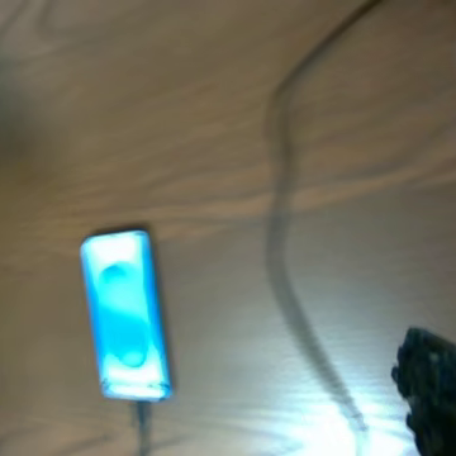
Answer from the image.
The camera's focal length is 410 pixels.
### How long is the phone located at column 117, row 252 please?
16.1 cm

### What's the distance to the phone located at column 117, row 252 from the camera position?
39.1 cm

